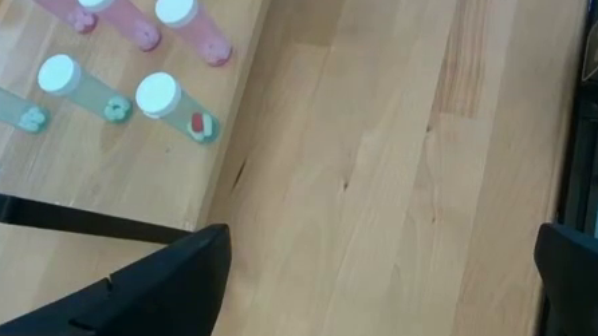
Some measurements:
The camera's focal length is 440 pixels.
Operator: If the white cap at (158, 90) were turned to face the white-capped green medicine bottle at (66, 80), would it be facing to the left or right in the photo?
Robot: Left
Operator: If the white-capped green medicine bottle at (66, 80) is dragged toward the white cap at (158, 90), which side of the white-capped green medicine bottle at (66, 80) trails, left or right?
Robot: Left
